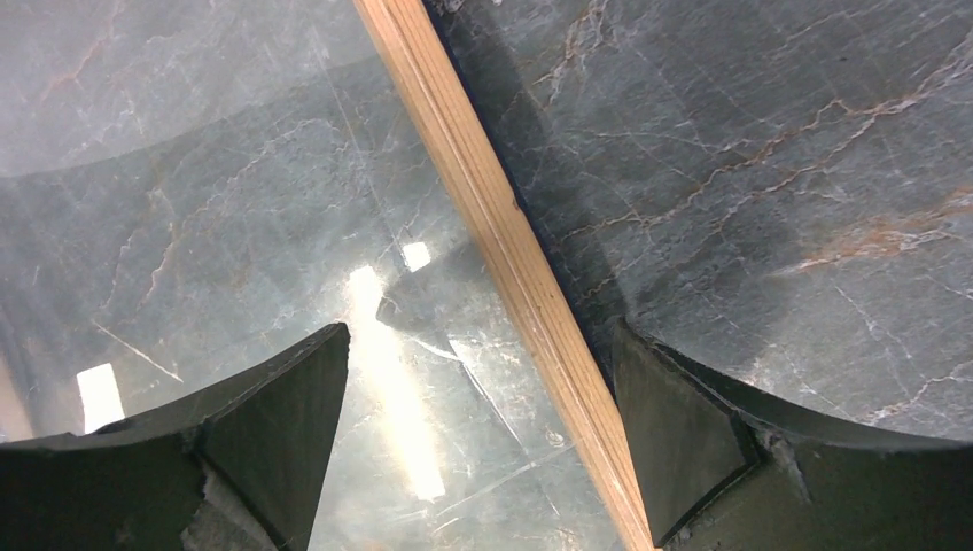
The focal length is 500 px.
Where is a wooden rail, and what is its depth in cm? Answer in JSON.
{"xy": [454, 123], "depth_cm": 14.8}
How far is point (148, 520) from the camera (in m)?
0.061
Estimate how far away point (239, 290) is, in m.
0.222
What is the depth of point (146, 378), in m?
0.273
